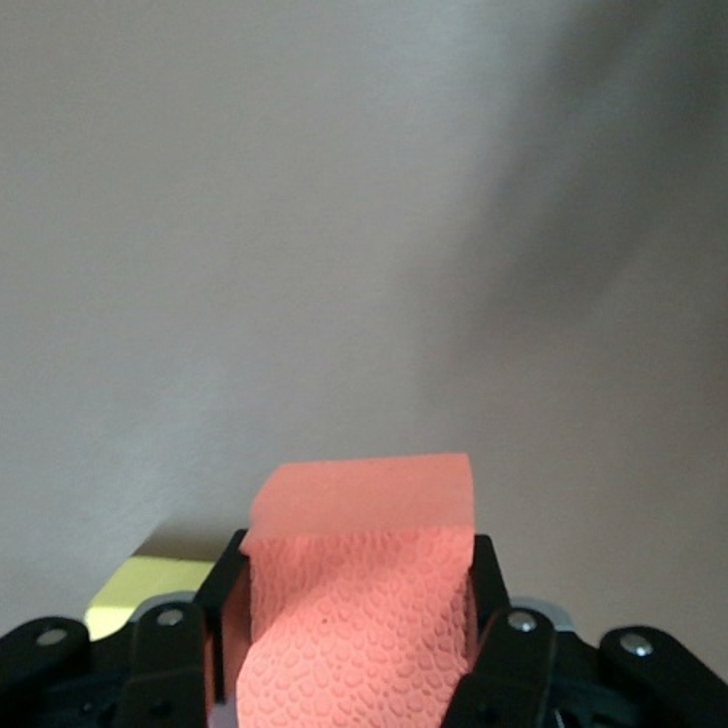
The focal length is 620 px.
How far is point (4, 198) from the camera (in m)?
0.354
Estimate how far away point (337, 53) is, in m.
0.352
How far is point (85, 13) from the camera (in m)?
0.344
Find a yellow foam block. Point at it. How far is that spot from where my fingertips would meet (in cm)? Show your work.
Where the fingertips would meet: at (362, 585), depth ≈ 16.4 cm
Yellow foam block: at (141, 579), depth ≈ 35.8 cm
Ahead = object depth - fingertip depth = 35.8 - 16.4 = 19.4 cm
Right of the fingertips ≈ -14.0 cm
Down from the fingertips ≈ 7.1 cm
Straight-line distance = sqrt(ahead^2 + right^2 + down^2) = sqrt(19.4^2 + (-14.0)^2 + 7.1^2) = 25.0 cm
